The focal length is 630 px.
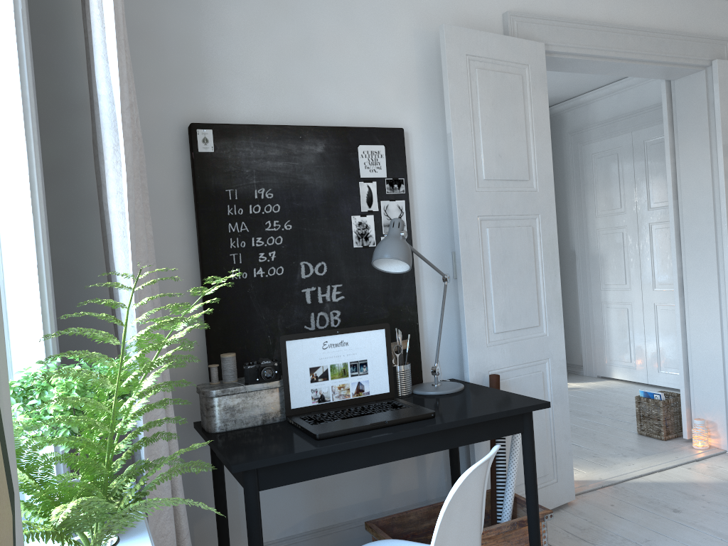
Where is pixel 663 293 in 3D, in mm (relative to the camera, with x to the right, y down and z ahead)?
(2641, 77, 5556)

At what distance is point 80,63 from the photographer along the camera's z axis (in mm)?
2352

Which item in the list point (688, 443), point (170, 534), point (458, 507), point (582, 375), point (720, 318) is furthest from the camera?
point (582, 375)

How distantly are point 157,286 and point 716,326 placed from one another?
3.43 metres

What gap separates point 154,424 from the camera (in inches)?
28.3

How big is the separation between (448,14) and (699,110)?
1834 millimetres

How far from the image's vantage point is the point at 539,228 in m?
3.12

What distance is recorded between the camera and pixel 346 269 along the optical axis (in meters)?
2.73

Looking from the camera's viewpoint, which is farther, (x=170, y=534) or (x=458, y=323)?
(x=458, y=323)

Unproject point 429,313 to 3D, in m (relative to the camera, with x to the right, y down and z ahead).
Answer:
(0.31, 0.14, 2.97)

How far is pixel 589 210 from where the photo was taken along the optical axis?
6.27 m

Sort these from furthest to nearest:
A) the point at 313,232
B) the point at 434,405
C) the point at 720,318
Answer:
the point at 720,318 > the point at 313,232 > the point at 434,405

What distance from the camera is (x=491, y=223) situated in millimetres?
2952

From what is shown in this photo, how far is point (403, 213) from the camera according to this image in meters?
2.85

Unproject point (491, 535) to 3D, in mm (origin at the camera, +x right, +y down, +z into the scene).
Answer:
(477, 939, 2357)

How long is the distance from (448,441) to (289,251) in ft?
3.33

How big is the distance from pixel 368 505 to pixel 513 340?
102 centimetres

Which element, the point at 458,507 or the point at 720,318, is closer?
the point at 458,507

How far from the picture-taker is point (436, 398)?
2.48m

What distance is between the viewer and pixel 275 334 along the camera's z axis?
2.60 meters

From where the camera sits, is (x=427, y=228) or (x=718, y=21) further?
(x=718, y=21)

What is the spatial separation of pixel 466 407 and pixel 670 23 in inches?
109

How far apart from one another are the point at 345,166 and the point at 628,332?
4.23m
